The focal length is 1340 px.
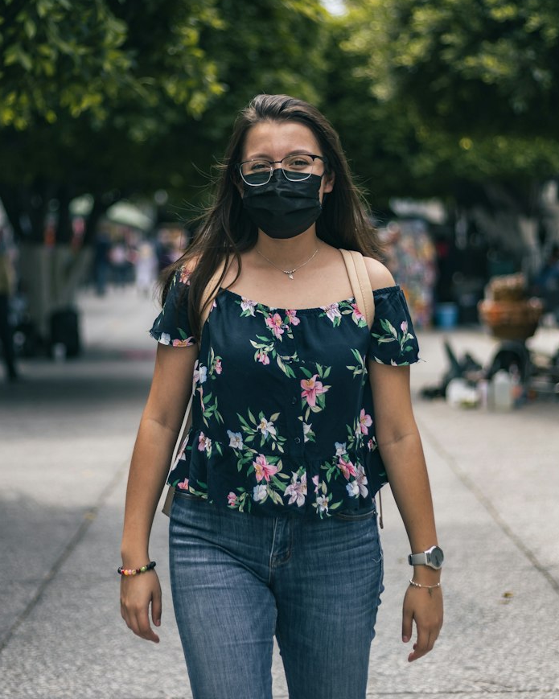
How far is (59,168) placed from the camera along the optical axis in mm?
17482

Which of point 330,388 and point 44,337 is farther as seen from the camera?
point 44,337

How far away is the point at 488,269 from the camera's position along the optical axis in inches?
1128

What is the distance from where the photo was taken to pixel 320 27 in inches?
633

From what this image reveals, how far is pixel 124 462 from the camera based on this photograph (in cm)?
1020

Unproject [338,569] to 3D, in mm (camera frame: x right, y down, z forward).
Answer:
(116, 434, 2658)

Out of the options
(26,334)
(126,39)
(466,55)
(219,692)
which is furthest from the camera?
(26,334)

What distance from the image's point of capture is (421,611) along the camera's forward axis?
9.06 ft

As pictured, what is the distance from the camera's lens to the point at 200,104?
789 cm

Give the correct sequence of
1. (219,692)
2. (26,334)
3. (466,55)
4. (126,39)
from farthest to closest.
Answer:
(26,334) → (466,55) → (126,39) → (219,692)

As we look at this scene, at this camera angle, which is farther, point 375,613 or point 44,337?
point 44,337

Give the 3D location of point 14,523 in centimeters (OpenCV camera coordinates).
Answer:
(-153, 101, 777)

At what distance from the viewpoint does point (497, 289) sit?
13.6m

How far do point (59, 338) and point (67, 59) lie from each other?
45.5 feet

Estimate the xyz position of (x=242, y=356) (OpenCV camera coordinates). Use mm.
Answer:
(-72, 14, 2599)

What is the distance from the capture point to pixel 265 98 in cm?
278

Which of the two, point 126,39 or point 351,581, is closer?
point 351,581

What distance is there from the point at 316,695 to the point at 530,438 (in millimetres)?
8481

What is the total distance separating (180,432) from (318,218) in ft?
1.78

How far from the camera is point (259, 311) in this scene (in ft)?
8.70

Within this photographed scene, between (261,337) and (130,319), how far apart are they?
28460 mm

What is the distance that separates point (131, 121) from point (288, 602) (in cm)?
1145

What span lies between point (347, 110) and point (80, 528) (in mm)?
17295
